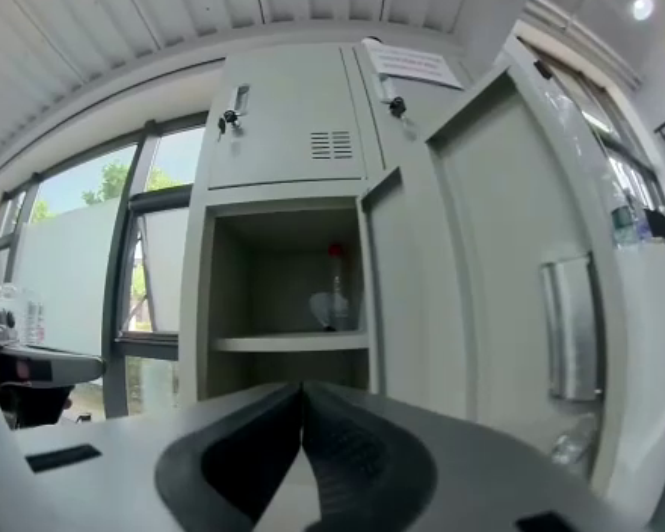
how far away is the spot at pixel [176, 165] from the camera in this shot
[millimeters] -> From the viewpoint of this photo, the spot at pixel [176, 165] is 1215mm away.
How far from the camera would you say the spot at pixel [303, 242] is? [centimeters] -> The spot at pixel [303, 242] sits 58.5cm from the camera.
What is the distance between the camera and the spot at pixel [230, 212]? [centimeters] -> Measured from the camera, the spot at pixel [230, 212] is 34.2cm away.
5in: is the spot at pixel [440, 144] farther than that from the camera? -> yes
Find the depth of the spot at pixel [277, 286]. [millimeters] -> The depth of the spot at pixel [277, 286] is 666mm.
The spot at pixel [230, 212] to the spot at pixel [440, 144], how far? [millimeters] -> Taking depth into account, the spot at pixel [230, 212] and the spot at pixel [440, 144] are 307mm apart.
